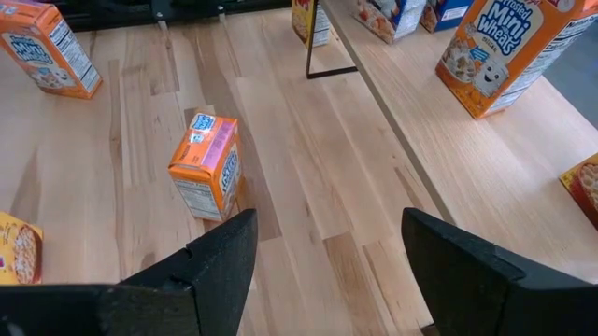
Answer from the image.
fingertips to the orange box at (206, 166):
19 centimeters
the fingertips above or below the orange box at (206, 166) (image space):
below
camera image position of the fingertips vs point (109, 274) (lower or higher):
higher
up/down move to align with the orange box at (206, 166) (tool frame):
down by 4 centimeters
